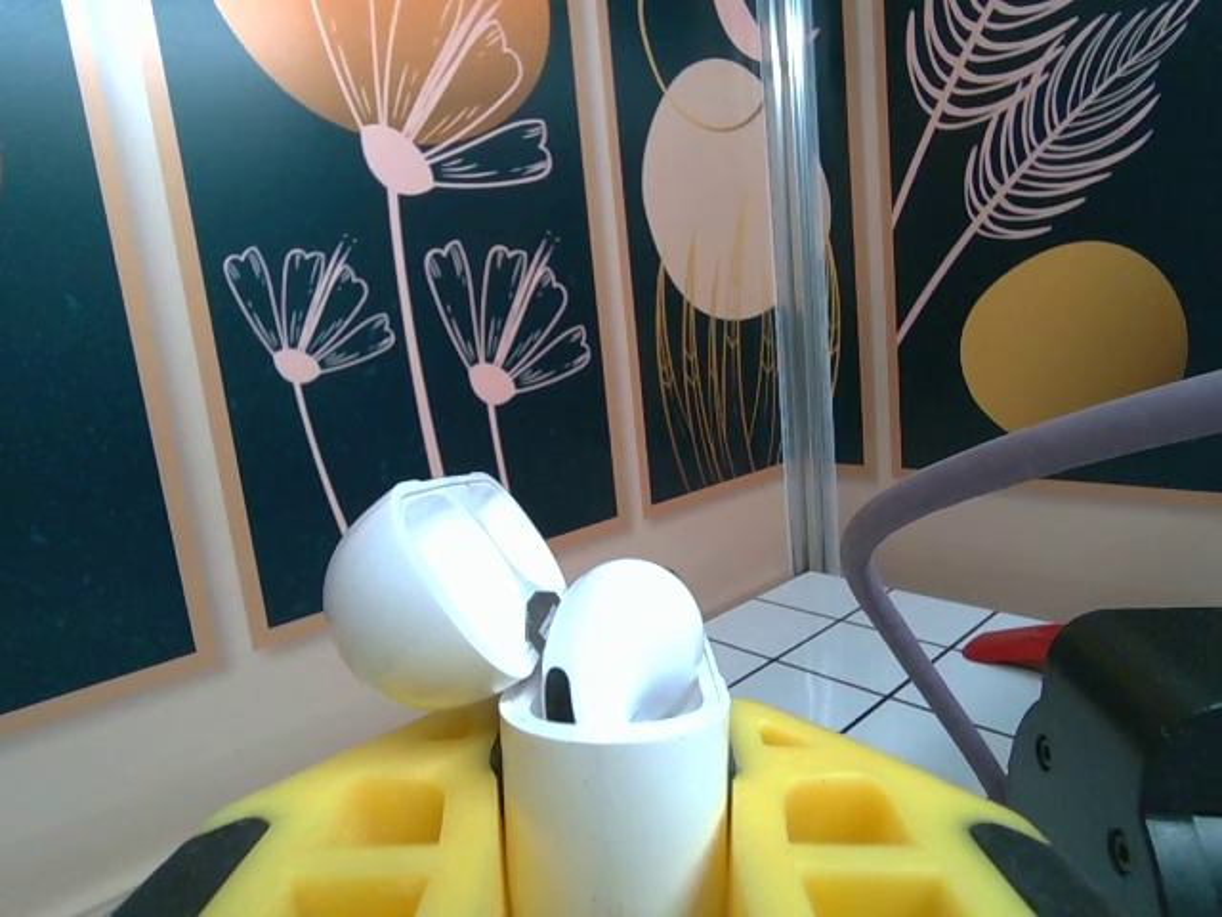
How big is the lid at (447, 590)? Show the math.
Real size ≈ 2.5 cm
Endpoints: (349, 666), (533, 526)
Size in pixels = sqrt((533 - 349)^2 + (666 - 526)^2) = 231 px
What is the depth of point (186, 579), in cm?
45.2
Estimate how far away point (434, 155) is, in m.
0.539
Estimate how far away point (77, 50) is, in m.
0.399
